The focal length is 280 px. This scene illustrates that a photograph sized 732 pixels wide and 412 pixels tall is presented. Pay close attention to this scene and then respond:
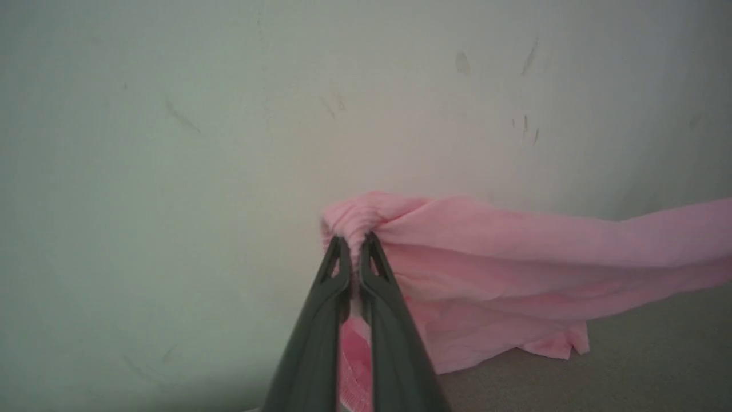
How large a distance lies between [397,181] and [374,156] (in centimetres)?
2.9

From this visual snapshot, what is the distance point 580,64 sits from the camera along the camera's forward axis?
0.870 ft

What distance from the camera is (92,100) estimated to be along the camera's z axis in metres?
0.138

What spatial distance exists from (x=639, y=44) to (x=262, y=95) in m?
0.370

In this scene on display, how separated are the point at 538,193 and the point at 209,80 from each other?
29.3 centimetres

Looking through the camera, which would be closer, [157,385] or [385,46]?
[385,46]

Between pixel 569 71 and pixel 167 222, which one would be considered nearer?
pixel 167 222

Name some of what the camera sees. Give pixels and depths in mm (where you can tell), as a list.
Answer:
- garment (514, 252)
- pale scuffed wall (228, 115): 159 mm

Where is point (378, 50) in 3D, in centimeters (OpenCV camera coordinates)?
(0.8, -8.6, 16.4)

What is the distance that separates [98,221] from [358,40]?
196 millimetres

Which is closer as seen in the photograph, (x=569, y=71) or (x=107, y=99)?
(x=107, y=99)

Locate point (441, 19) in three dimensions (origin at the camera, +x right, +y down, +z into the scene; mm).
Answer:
(46, -107, 167)

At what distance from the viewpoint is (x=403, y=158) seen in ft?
0.668

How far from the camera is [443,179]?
8.86 inches

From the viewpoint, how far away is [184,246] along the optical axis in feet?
0.640

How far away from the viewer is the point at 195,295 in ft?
0.726

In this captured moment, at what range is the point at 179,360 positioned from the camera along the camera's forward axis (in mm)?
261

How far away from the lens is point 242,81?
15.3 cm
